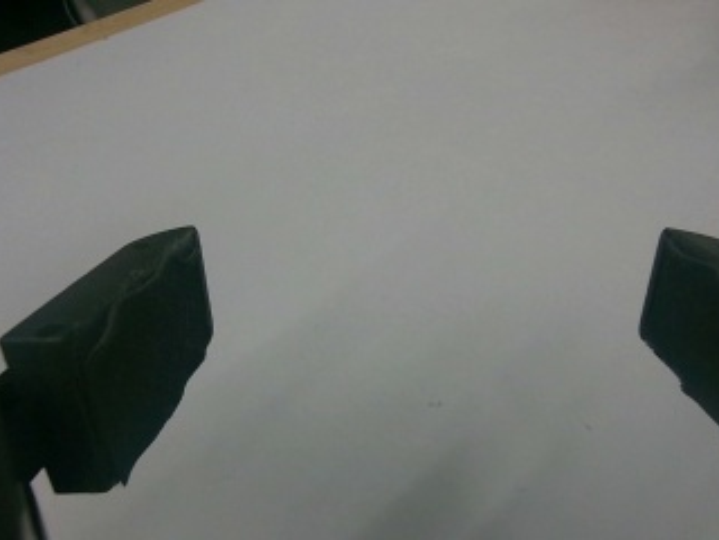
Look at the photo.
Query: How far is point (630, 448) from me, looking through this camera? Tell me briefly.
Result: Close to 134 millimetres.
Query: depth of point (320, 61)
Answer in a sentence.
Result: Point (320, 61) sits about 306 millimetres away.
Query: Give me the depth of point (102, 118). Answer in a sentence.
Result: It's 288 millimetres away.
